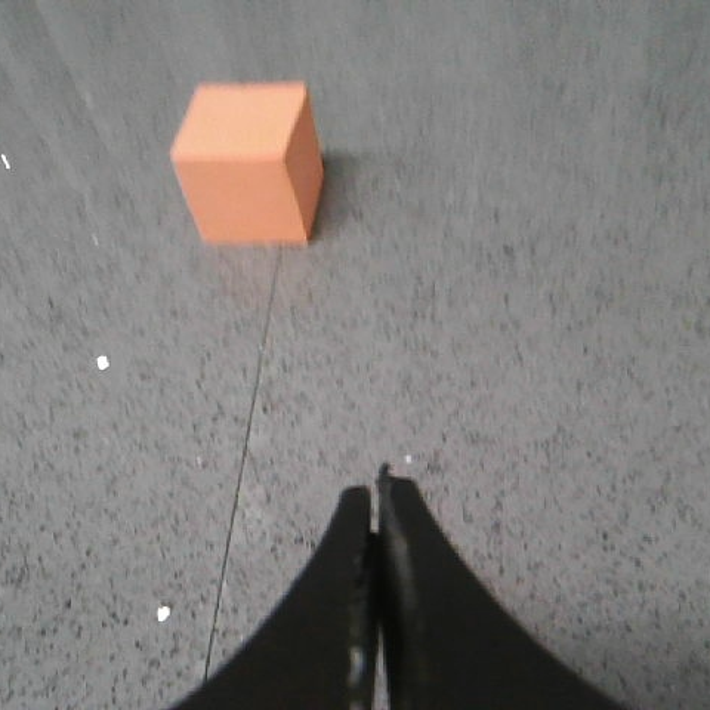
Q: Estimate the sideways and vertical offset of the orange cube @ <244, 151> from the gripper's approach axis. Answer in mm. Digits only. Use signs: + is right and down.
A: -64, -31
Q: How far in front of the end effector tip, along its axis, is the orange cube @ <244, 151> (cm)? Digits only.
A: 26.6
